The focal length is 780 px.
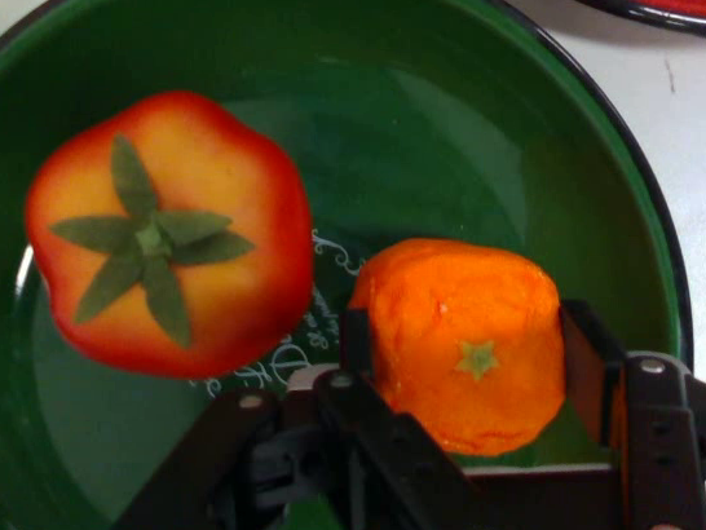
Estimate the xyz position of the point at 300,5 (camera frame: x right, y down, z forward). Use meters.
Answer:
(-0.015, -0.075, 0.226)

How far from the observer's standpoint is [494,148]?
0.23m

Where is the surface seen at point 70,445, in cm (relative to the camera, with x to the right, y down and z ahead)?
(-8.5, 5.5, 23.7)

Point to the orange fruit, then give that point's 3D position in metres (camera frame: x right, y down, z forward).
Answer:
(467, 354), at (0.027, 0.021, 0.185)

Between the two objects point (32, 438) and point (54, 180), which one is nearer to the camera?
point (54, 180)

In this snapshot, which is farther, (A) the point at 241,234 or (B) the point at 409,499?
(A) the point at 241,234

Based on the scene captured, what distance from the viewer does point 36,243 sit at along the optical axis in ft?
0.61

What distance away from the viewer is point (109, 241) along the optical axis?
7.10 inches

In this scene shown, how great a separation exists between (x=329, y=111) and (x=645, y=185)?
94 mm

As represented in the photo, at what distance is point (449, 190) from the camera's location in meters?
0.24

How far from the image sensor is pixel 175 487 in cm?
11.3

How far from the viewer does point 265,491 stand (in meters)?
0.14

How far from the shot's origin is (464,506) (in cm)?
9.9

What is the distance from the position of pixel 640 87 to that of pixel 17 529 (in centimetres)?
22.6

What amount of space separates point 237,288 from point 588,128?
10.6 cm

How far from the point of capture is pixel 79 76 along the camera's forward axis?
0.23m

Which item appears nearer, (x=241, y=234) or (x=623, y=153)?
(x=241, y=234)

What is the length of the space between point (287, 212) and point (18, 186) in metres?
0.09
